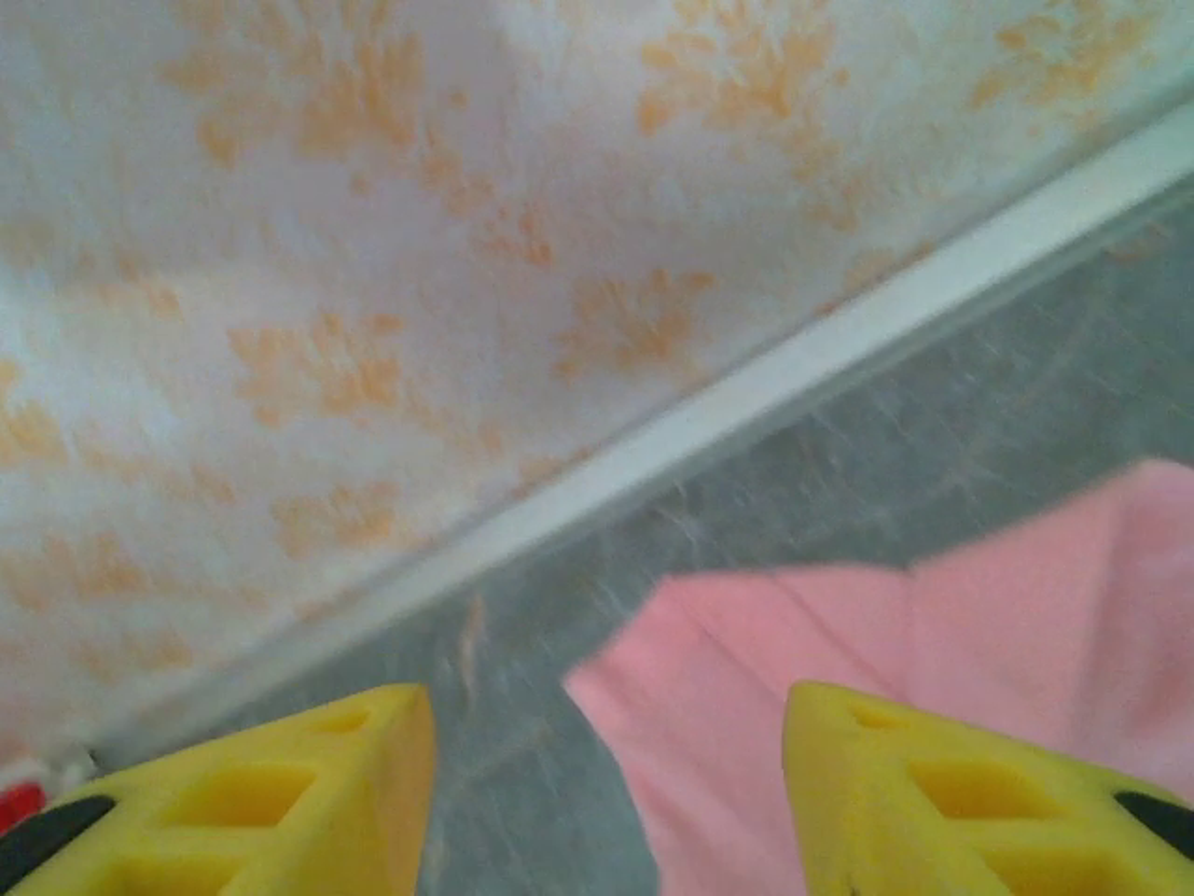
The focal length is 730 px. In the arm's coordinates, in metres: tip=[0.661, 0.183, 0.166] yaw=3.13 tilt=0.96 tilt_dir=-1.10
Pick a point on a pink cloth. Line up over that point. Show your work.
Pink cloth: pixel (1047, 633)
Spot straight below the gripper: (875, 712)
Error right in the picture ≈ 0.045 m
Error up in the picture ≈ 0.019 m
Picture right, in the arm's axes = (cos(yaw), sin(yaw)) = (cos(3.13), sin(3.13)) = (-1.000, 0.012)
Picture up, in the arm's axes = (-sin(yaw), cos(yaw)) = (-0.012, -1.000)
Move = error right × picture right + error up × picture up = 0.045 × (-1.000, 0.012) + 0.019 × (-0.012, -1.000) = (-0.045, -0.018) m
Target = tip + move = (0.661, 0.183) + (-0.045, -0.018) = (0.616, 0.165) m
Length of the move = √((-0.045)² + (-0.018)²) = 0.048 m
Lined up before the move (within 0.02 m)? 0.048 ≥ 0.02, so no
